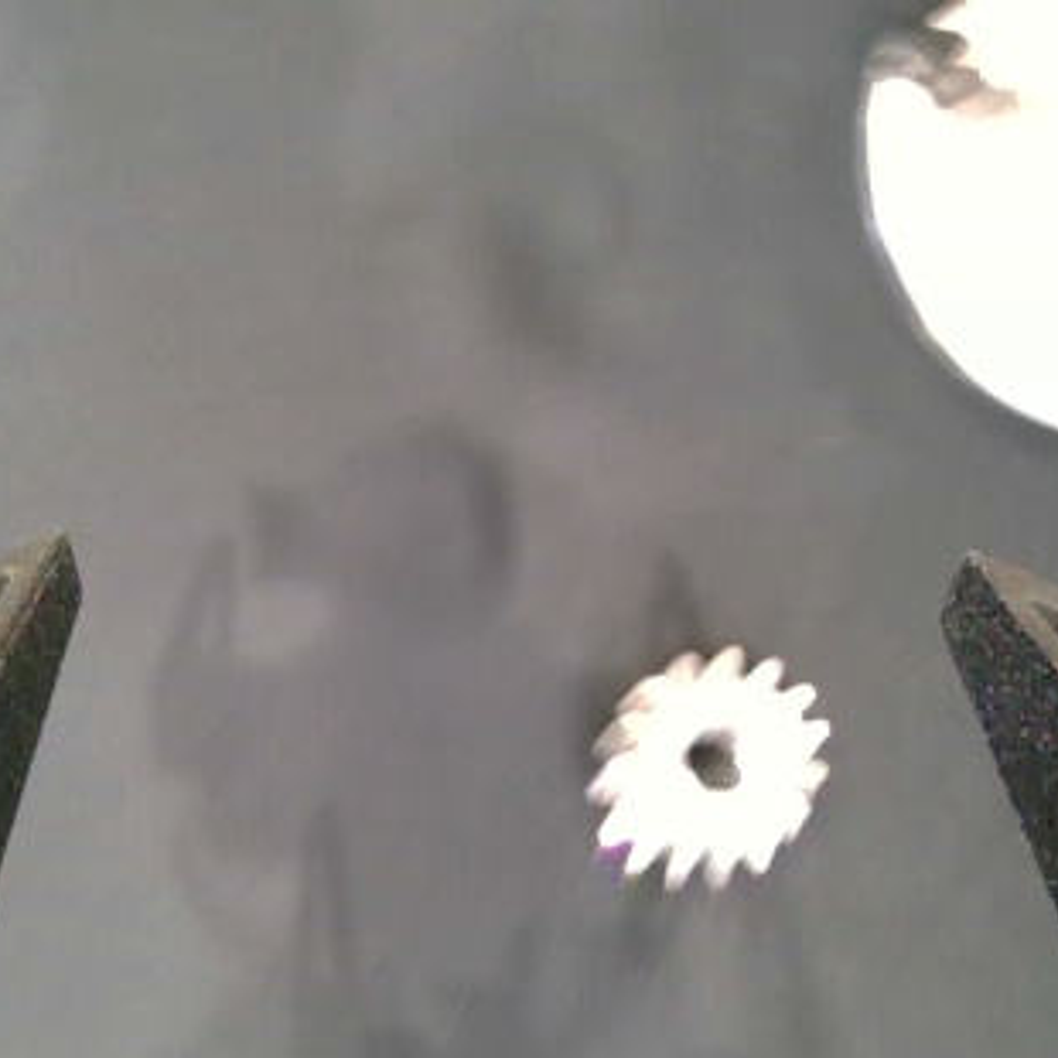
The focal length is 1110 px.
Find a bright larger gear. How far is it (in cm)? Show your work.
Position in the image: (711, 773)
Edge pixels: (602, 769), (827, 769)
Apparent span = 827 - 602 = 225 px
Physical span ~ 5.3 cm
Depth = focal length * physical span / apparent span = 1110 * 5.3 / 225 = 26.1 cm
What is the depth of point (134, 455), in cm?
25.7
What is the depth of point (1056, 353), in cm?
25.8
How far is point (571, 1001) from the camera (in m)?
0.281
